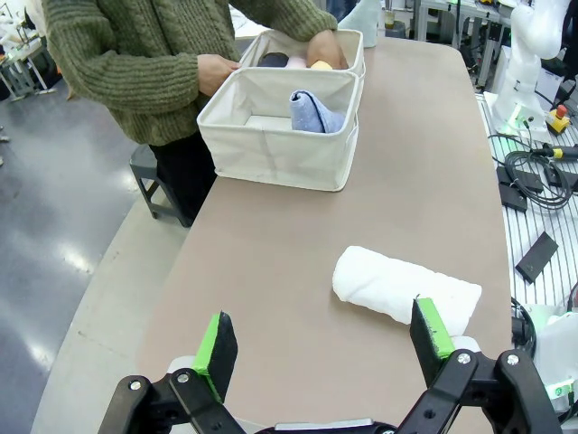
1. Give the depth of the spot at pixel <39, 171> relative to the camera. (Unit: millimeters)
2308
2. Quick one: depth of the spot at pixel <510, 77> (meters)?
0.787
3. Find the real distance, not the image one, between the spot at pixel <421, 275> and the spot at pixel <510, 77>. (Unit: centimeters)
81.2
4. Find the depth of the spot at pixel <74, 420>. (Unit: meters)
1.116
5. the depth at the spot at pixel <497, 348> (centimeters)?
41.2
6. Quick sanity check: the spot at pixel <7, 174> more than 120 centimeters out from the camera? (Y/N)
Y
